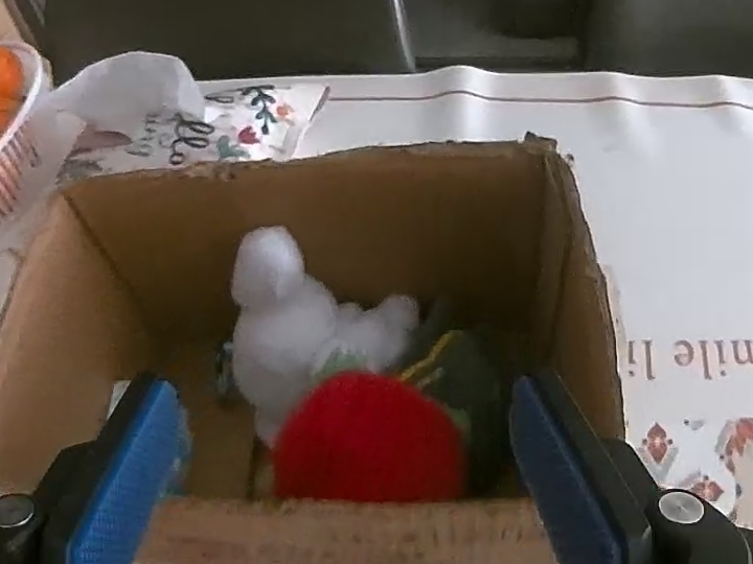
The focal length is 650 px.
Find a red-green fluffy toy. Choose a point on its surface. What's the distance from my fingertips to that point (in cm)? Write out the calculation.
Where the fingertips would meet: at (347, 391), depth ~ 12.9 cm
Red-green fluffy toy: at (363, 440), depth ~ 21.9 cm
Forward = object depth - fingertip depth = 21.9 - 12.9 = 9.0 cm
Right of the fingertips ~ 0.7 cm
Down from the fingertips ~ 4.4 cm
Straight-line distance = sqrt(forward**2 + right**2 + down**2) = sqrt(9.0**2 + 0.7**2 + 4.4**2) = 10.0 cm
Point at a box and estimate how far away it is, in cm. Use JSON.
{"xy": [124, 279], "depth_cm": 34.3}
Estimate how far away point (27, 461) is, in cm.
23.9
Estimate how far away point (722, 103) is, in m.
0.45
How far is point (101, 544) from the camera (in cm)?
7.9
